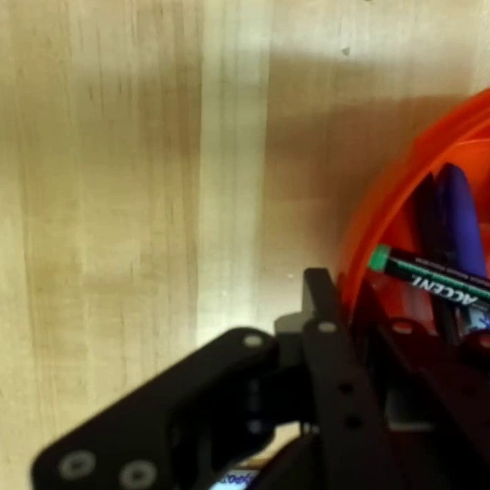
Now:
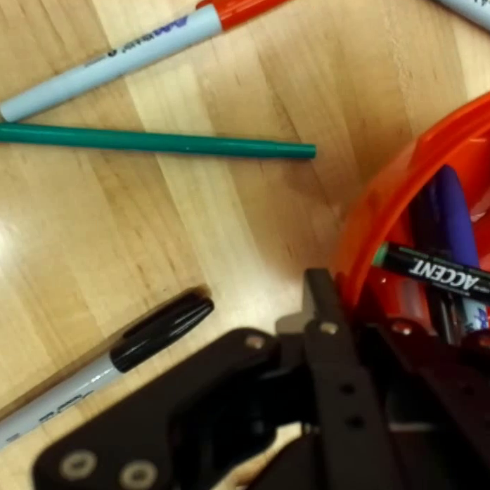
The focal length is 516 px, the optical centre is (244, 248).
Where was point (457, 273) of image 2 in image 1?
moved
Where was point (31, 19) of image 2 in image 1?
hidden
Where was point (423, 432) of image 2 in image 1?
on the gripper
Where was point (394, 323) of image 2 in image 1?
on the gripper
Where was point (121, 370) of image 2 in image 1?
out of view
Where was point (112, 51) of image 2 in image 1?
hidden
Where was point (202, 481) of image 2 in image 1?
on the gripper
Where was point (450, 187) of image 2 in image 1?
moved
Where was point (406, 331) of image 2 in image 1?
on the gripper
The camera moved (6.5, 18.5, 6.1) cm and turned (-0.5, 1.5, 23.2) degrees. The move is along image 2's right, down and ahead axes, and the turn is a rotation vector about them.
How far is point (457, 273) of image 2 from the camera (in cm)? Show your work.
Match in image 1: it moved, so can't triangulate
Estimated depth ≈ 15.9 cm
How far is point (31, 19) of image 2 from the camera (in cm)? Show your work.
Match in image 1: hidden, so can't triangulate
Estimated depth ≈ 19.7 cm
